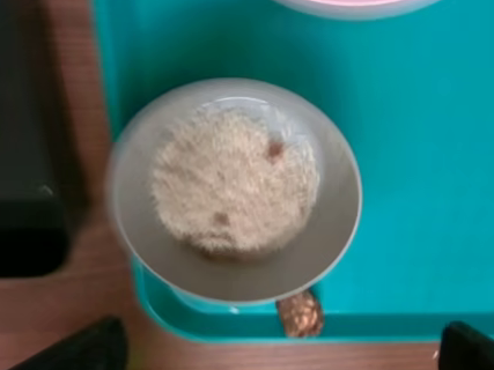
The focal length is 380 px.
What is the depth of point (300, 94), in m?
0.207
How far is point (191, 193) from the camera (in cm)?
20.8
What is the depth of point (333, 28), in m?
0.192
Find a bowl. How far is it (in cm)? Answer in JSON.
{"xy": [262, 281], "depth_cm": 21.9}
